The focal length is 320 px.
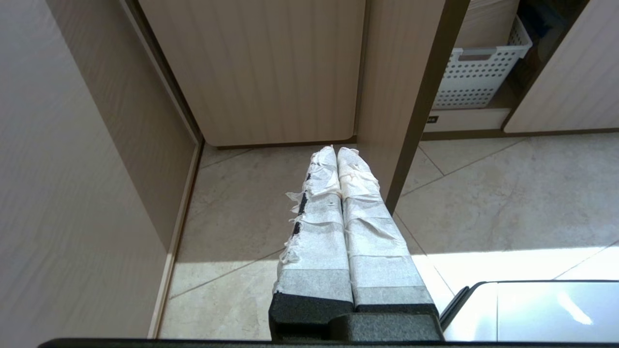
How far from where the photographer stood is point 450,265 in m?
0.728

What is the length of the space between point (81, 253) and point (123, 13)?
0.437 meters

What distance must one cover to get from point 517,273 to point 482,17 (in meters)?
0.586

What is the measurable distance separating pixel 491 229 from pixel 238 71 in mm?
710

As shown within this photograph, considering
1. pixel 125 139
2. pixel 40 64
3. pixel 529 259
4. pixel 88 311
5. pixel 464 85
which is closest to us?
pixel 40 64

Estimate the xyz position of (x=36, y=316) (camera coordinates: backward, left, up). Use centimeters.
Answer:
(-38.5, 33.8, -17.0)

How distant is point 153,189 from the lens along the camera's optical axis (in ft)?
2.233

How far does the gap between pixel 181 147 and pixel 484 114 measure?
2.694ft

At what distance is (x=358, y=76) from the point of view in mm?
725

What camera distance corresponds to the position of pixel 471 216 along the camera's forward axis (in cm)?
79.6

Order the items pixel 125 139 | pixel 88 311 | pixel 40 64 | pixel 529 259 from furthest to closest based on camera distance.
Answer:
pixel 529 259 → pixel 125 139 → pixel 88 311 → pixel 40 64

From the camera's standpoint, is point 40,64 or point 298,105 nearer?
point 40,64

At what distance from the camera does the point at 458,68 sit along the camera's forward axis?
786mm

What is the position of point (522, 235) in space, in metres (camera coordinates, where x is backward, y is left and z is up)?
(-0.758, -0.513, -0.139)

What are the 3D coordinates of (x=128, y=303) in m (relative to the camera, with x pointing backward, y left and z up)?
(-0.579, 0.336, -0.232)

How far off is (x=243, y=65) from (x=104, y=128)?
1.004ft

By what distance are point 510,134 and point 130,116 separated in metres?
0.994

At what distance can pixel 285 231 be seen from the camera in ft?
2.620

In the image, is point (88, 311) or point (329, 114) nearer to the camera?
point (88, 311)

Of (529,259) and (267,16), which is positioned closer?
(267,16)

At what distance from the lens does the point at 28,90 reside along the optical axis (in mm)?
379

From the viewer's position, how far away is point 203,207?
85.1 cm

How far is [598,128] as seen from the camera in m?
0.890
